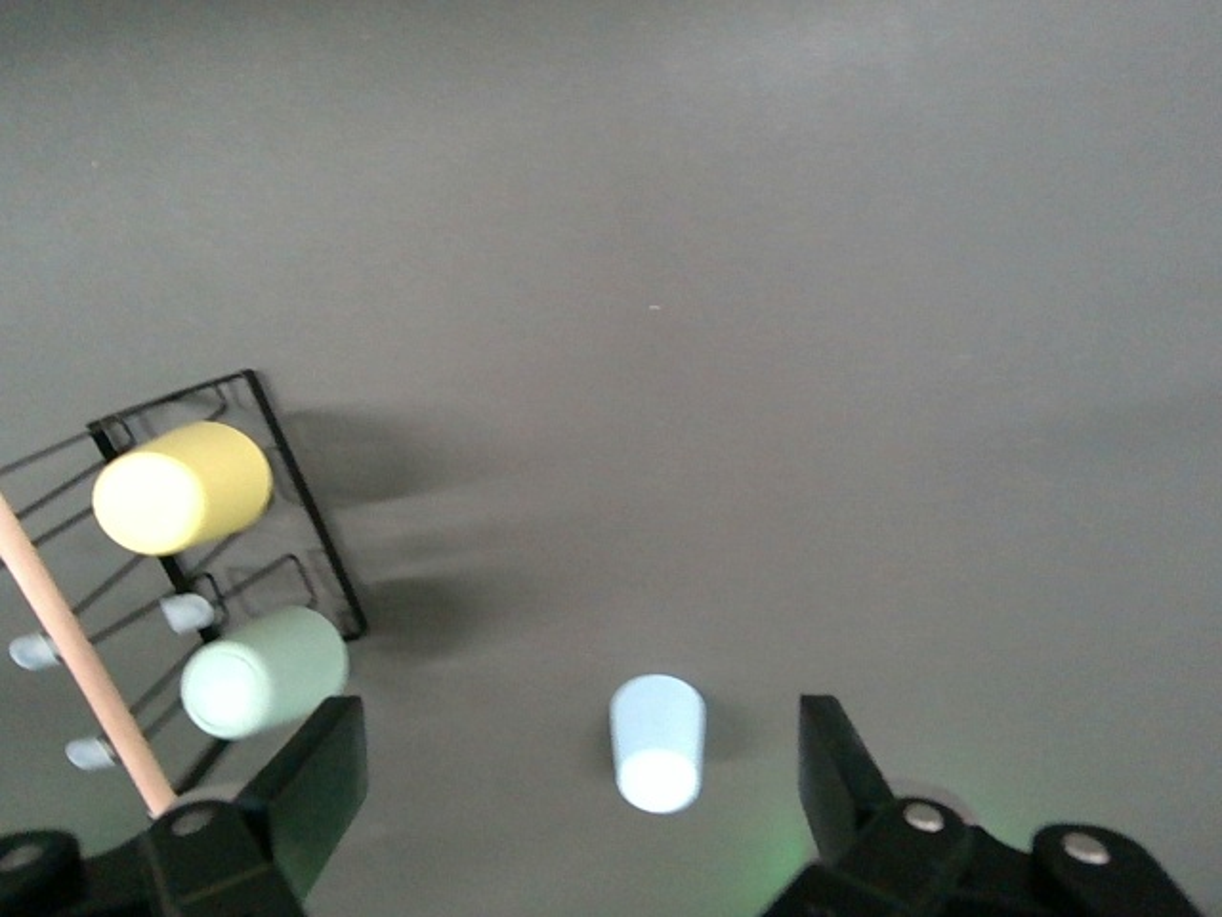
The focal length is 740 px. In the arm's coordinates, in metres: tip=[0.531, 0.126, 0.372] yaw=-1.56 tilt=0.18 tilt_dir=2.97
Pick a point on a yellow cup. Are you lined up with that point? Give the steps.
Yellow cup: pixel (188, 488)
Going straight down, the gripper lands at: (612, 388)
Gap right in the image ≈ -0.229 m
Gap up in the image ≈ -0.025 m
Image right, in the arm's axes = (cos(yaw), sin(yaw)) = (cos(-1.56), sin(-1.56)) = (0.011, -1.000)
Image up, in the arm's axes = (-sin(yaw), cos(yaw)) = (1.000, 0.011)
Move = gap right × image right + gap up × image up = -0.229 × (0.011, -1.000) + (-0.025) × (1.000, 0.011) = (-0.028, 0.229) m
Goal = tip + move = (0.531, 0.126) + (-0.028, 0.229) = (0.503, 0.355) m
Length of the move = √((-0.028)² + 0.229²) = 0.231 m
Lined up (within 0.02 m)? 0.231 ≥ 0.02, so no
